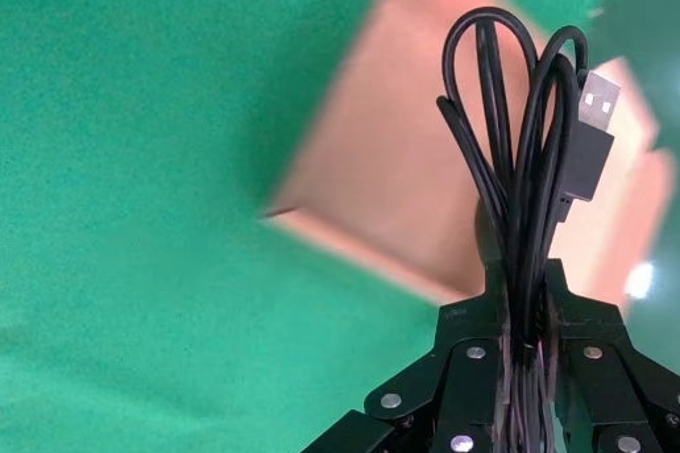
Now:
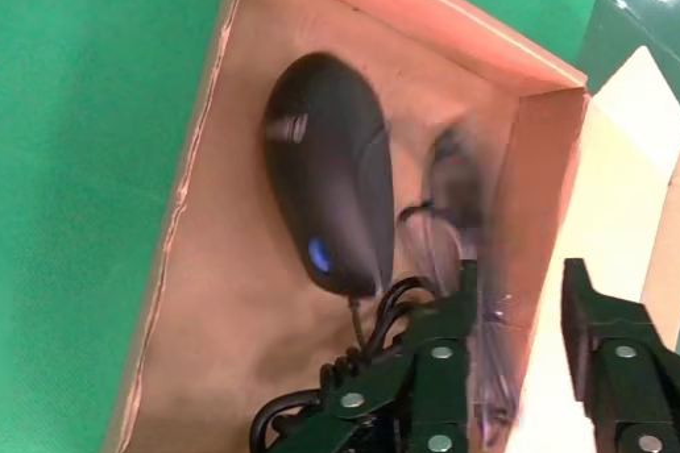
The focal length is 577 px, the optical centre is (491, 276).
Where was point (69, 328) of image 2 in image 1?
[297, 140]
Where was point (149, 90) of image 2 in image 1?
[357, 25]
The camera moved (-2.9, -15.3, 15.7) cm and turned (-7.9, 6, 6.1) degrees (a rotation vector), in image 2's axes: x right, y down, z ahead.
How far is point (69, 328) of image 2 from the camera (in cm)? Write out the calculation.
Same point in image 1: (297, 140)
Lens distortion: small
Without the rotation = (297, 140) rotated by (7.9, -6, -6.1) degrees = (198, 72)
Shift in y = 72 - 328 = -256 px
Pixels from centre = 72 - 276 = -204 px
Depth = (focal length · move down - pixels from centre · move ahead) / shift = (577 · (-15.3) - (-204) · 15.7) / (-256) = (-8828.1 - (-3202.8)) / (-256) = -5625.3 / (-256) = 22.0 cm
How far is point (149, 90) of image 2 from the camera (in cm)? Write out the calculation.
Same point in image 1: (357, 25)
Lens distortion: small
Without the rotation = (357, 25) rotated by (7.9, -6, -6.1) degrees = (245, -66)
Shift in y = -66 - 90 = -156 px
Pixels from centre = -66 - 276 = -342 px
Depth = (focal length · move down - pixels from centre · move ahead) / shift = (577 · (-15.3) - (-342) · 15.7) / (-156) = (-8828.1 - (-5369.4)) / (-156) = -3458.7 / (-156) = 22.2 cm
